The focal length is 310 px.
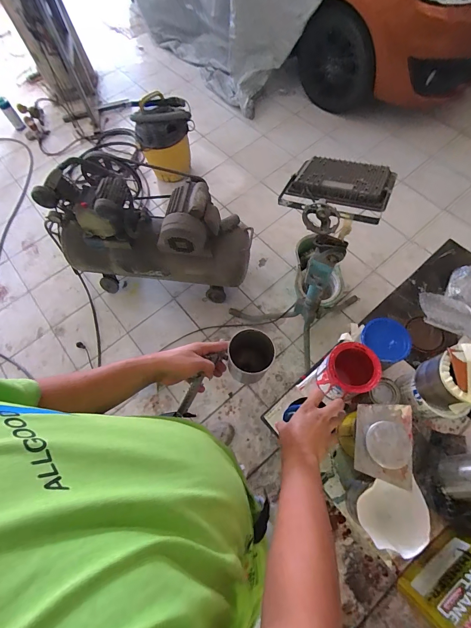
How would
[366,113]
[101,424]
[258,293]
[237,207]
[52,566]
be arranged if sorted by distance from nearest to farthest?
[52,566]
[101,424]
[258,293]
[237,207]
[366,113]

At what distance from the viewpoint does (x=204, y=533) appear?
299 millimetres

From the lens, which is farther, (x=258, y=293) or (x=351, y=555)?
(x=258, y=293)

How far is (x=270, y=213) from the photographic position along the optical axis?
76.65 inches

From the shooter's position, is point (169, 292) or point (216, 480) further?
point (169, 292)

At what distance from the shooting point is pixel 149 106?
1740mm

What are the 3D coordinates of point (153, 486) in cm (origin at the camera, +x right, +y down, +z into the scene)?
(-7.8, 16.4, 29.2)

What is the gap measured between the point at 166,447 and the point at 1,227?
2.53 m

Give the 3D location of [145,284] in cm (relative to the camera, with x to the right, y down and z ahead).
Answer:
(-51.3, -16.5, 175.2)

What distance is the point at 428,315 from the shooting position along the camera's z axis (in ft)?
2.60

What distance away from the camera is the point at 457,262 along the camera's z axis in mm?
878

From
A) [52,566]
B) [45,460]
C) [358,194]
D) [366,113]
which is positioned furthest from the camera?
[366,113]

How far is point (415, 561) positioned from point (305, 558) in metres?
0.44

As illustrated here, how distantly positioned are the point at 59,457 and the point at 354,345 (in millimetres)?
565

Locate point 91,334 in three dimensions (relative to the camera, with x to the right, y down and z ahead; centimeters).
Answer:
(-80.1, 11.4, 171.4)

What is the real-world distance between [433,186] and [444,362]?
1.97 metres

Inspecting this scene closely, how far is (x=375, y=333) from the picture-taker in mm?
692

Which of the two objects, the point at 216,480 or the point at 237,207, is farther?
the point at 237,207

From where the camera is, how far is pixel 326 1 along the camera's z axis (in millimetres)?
1832

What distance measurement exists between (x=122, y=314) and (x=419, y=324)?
1.47m

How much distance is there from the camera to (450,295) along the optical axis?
31.63 inches

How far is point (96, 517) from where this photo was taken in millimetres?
231

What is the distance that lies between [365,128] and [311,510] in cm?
257.6
